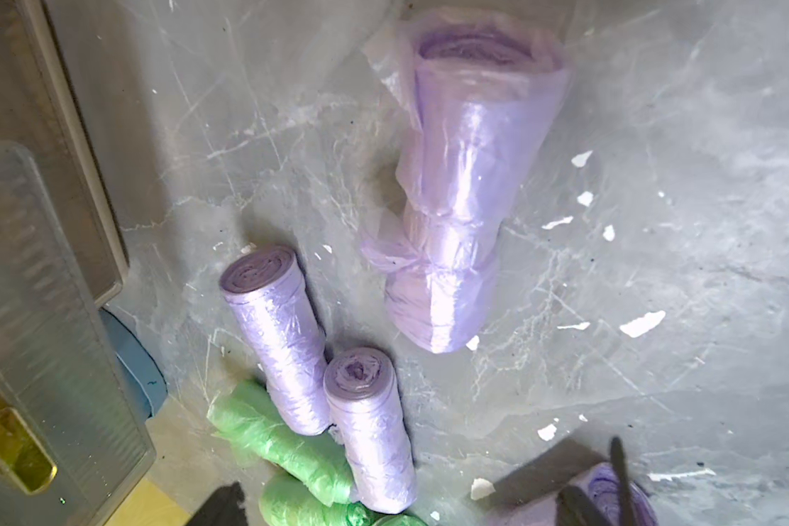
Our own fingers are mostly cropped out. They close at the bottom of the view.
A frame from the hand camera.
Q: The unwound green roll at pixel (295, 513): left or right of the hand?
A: left
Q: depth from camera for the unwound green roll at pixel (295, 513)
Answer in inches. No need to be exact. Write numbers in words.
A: fourteen inches
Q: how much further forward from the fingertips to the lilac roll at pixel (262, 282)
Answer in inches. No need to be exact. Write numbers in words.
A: five inches
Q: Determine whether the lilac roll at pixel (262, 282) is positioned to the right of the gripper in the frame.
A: no
